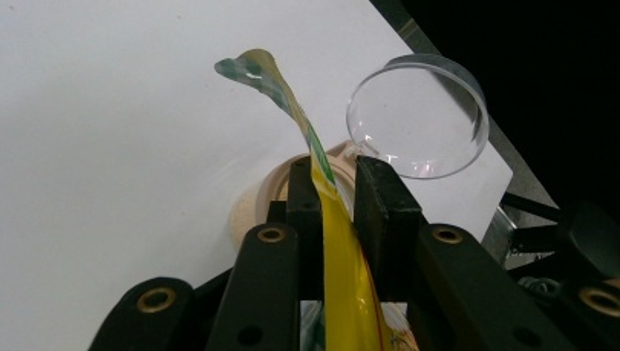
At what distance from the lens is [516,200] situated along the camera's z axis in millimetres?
1342

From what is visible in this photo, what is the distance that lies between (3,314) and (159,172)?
0.129 meters

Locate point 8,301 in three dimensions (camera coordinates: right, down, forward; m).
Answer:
(-0.190, 0.079, 0.204)

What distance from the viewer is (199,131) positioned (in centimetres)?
28.5

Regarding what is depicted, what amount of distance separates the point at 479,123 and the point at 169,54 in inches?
9.99

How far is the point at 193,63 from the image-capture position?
29.8cm

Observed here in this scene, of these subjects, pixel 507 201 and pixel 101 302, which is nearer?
pixel 101 302

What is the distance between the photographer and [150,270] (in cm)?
24.4

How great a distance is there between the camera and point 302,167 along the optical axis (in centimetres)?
12.1

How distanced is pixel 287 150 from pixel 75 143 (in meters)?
0.170

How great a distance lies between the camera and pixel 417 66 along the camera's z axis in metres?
0.173

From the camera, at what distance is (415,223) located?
79 mm

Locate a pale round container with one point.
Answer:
(259, 203)

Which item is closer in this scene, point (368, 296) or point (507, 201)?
point (368, 296)

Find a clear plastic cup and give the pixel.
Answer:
(420, 120)

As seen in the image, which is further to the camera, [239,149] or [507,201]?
[507,201]

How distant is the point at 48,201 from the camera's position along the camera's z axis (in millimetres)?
225

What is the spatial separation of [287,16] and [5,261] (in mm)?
321

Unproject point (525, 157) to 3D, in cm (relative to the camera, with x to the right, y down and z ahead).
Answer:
(85.6, -7.3, 132.3)
